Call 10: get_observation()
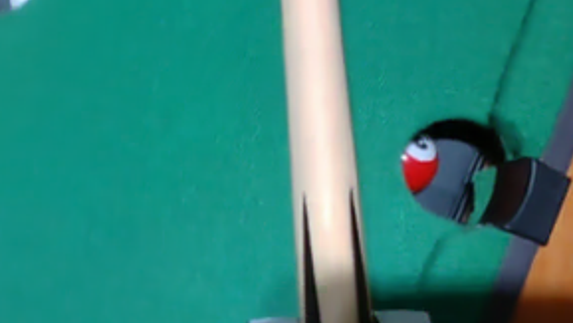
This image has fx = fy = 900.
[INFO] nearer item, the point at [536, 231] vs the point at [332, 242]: the point at [332, 242]
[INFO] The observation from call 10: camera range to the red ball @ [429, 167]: 33.6 cm
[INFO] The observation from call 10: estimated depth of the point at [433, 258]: 29.9 cm
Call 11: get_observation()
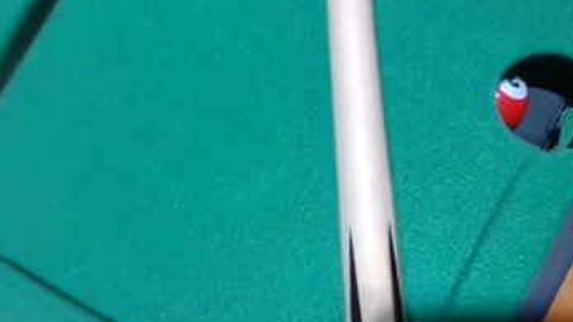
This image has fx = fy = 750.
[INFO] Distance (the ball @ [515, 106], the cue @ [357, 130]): 13.8 cm
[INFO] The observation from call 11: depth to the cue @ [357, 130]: 18.3 cm
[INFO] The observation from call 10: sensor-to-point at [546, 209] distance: 29.4 cm
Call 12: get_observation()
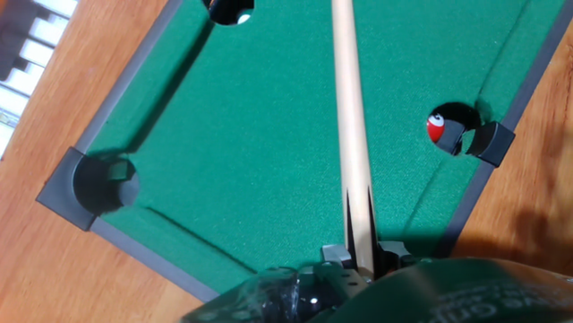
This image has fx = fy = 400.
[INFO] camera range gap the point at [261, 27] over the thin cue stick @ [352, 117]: 9.4 cm
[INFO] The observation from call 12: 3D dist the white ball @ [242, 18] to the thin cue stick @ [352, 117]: 16.1 cm
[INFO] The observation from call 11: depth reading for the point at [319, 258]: 26.4 cm
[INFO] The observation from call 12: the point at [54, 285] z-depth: 31.1 cm
